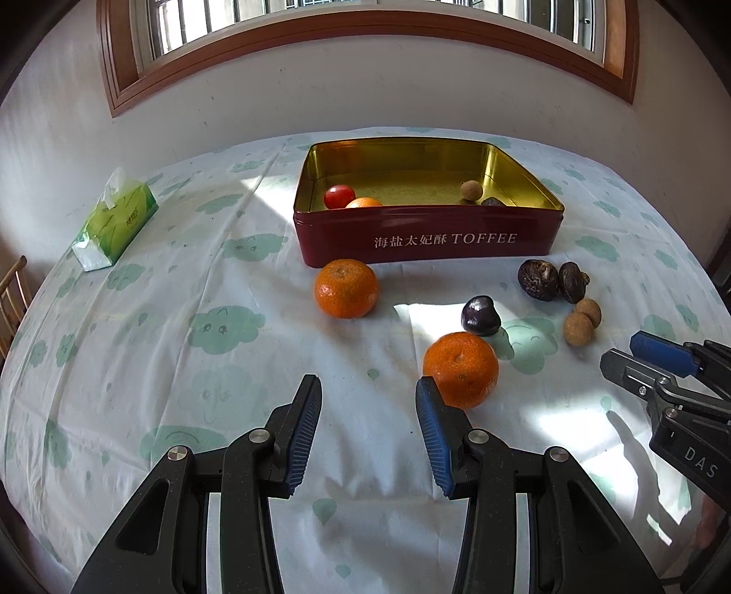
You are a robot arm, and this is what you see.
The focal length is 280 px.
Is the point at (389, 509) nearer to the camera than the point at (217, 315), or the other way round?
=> point at (389, 509)
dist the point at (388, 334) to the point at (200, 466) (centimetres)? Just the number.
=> 14
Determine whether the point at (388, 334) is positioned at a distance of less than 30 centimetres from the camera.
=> Yes.
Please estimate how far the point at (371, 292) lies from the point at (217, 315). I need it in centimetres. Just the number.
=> 12
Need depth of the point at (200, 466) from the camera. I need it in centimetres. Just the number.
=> 6
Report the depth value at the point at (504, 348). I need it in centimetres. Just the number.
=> 17
